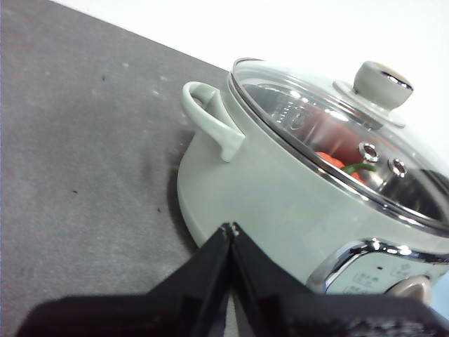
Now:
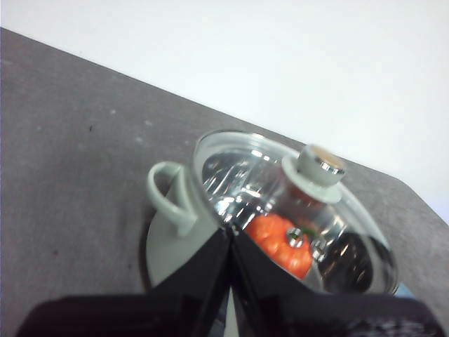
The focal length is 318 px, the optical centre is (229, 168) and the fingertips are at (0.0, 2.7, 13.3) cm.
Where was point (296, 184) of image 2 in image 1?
[356, 105]
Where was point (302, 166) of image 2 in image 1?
[361, 85]
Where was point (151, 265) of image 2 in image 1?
[186, 203]
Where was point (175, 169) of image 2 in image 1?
[210, 92]
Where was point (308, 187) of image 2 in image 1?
[371, 106]
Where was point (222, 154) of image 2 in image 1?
[257, 88]
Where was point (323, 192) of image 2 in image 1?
[387, 113]
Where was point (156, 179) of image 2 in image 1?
[192, 96]
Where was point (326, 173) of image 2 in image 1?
[393, 88]
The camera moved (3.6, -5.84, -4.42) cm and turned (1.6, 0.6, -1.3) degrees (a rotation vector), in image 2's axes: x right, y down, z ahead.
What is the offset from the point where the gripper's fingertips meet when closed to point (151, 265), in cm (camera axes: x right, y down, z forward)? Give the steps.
In image 1: (186, 203)
Lens distortion: small
Without the rotation = (186, 203) rotated by (-1.6, -0.6, 1.3) degrees = (182, 211)
Disparity in y = 211 - 265 = -54 px
Pixels from centre = 211 - 168 = 43 px
Depth = (focal length · move down - pixels from centre · move ahead) / disparity = (318 · (-5.84) - 43 · (-4.42)) / (-54) = (-1857.12 - (-190.06)) / (-54) = -1667.06 / (-54) = 30.9 cm
Right of the camera = (x - centre x) · depth / focal length = (151 - 229) · 30.9 / 318 = -7.6 cm
Down from the camera = (y - centre y) · depth / focal length = (265 - 168) · 30.9 / 318 = 9.4 cm
From the fingertips = (right, down, depth) - fingertips = (-7.6, 9.4, 30.9) - (0.0, 2.7, 13.3) = (-7.6, 6.7, 17.6) cm
Between the fingers? no
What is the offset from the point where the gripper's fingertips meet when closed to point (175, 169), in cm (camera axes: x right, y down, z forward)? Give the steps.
In image 1: (210, 92)
Lens distortion: small
Without the rotation = (210, 92) rotated by (-1.6, -0.6, 1.3) degrees = (208, 101)
Disparity in y = 101 - 169 = -68 px
Pixels from centre = 101 - 168 = -67 px
Depth = (focal length · move down - pixels from centre · move ahead) / disparity = (318 · (-5.84) - (-67) · (-4.42)) / (-68) = (-1857.12 - 296.14) / (-68) = -2153.26 / (-68) = 31.7 cm
Right of the camera = (x - centre x) · depth / focal length = (175 - 229) · 31.7 / 318 = -5.4 cm
Down from the camera = (y - centre y) · depth / focal length = (169 - 168) · 31.7 / 318 = 0.1 cm
From the fingertips = (right, down, depth) - fingertips = (-5.4, 0.1, 31.7) - (0.0, 2.7, 13.3) = (-5.4, -2.6, 18.4) cm
Between the fingers? no
